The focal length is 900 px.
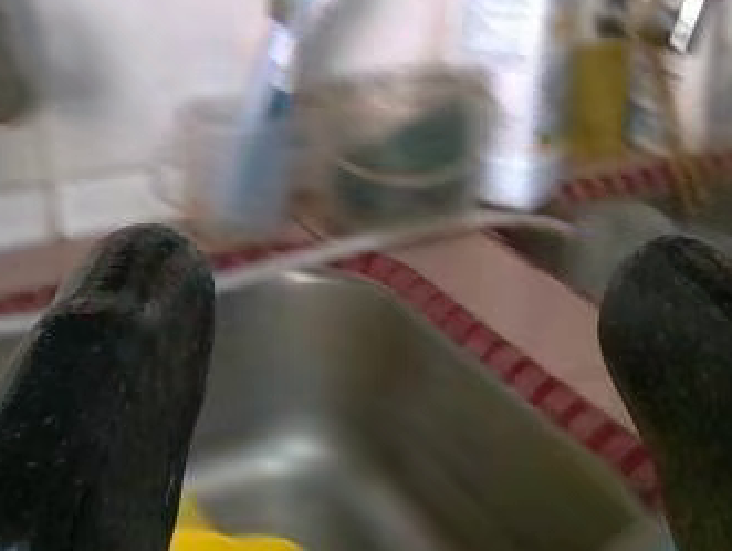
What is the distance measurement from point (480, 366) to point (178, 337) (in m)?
0.374

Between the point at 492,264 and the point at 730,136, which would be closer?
the point at 492,264

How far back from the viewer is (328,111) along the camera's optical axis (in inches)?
20.29

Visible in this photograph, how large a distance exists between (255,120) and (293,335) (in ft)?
0.431

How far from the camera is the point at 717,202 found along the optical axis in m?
0.717

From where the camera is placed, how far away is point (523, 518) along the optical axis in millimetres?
440

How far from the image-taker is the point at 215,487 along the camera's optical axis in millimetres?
561

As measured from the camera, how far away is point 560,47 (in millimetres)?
571

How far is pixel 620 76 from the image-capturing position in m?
0.689

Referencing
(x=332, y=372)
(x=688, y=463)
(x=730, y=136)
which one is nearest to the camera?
(x=688, y=463)

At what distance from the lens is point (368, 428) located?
1.812 feet

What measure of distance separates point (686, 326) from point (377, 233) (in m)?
0.454

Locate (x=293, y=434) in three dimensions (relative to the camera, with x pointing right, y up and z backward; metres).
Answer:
(-0.046, -0.100, -0.573)

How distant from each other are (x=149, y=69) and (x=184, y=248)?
472mm

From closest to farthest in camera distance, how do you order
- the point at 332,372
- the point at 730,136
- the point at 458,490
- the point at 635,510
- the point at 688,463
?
the point at 688,463
the point at 635,510
the point at 458,490
the point at 332,372
the point at 730,136

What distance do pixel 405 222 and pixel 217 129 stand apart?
0.125 m

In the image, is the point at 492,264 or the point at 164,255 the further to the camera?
the point at 492,264

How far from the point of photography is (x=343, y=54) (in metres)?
0.599

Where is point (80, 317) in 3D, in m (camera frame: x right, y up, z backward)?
(-0.025, -0.004, -0.077)

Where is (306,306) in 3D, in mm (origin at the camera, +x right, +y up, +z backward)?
(-36, -18, -540)

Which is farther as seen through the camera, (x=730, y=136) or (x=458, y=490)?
(x=730, y=136)

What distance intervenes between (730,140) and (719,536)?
72.5 cm

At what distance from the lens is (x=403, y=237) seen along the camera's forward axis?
0.546m
